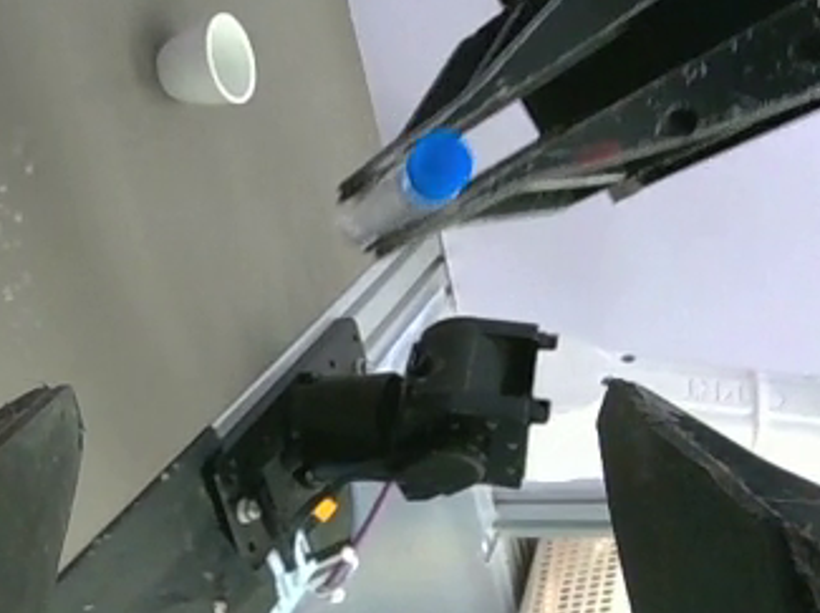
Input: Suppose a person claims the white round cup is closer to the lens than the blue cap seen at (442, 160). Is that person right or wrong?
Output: wrong
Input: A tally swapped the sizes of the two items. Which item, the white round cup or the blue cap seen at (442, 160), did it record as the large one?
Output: the blue cap
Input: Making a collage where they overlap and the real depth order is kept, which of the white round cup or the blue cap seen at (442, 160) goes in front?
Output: the blue cap
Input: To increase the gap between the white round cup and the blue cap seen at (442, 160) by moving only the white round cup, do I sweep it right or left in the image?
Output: left
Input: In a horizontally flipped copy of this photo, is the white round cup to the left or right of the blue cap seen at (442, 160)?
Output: right
